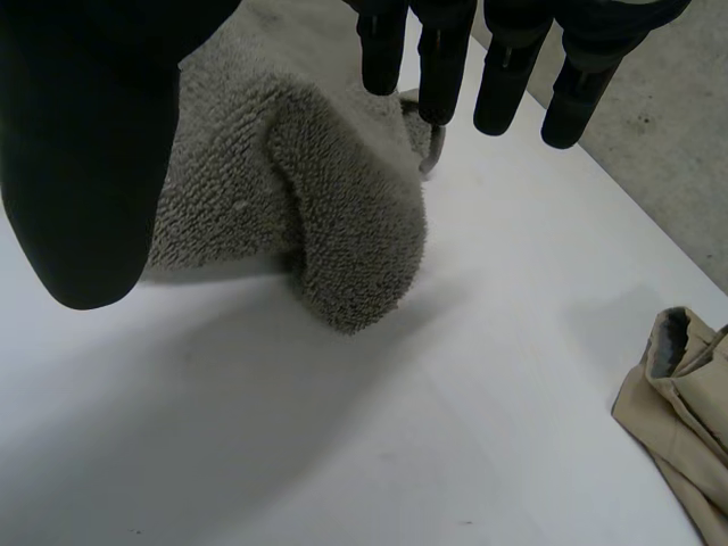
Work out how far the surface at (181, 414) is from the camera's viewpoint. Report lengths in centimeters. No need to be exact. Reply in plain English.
The depth of the surface at (181, 414) is 16 centimeters.
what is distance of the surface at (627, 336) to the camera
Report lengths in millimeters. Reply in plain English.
Relative to the camera, the surface at (627, 336) sits at a depth of 360 millimeters.
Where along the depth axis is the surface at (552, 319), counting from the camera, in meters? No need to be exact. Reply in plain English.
The distance between the lens and the surface at (552, 319) is 0.32 meters.
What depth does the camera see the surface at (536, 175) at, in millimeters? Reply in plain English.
Relative to the camera, the surface at (536, 175) sits at a depth of 466 millimeters.
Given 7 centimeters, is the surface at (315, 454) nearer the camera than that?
no
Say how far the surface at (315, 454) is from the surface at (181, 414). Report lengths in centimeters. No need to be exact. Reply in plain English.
Measured in 3D, the distance from the surface at (315, 454) to the surface at (181, 414) is 5 centimeters.
